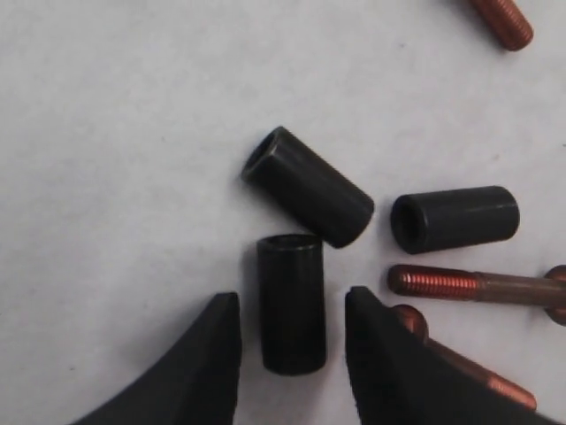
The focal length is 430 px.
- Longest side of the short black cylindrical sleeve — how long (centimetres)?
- The object referred to as the short black cylindrical sleeve is roughly 3.5 cm long.
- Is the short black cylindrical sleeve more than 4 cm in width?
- no
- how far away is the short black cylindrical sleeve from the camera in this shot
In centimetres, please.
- The distance between the lens and the short black cylindrical sleeve is 10.8 cm.
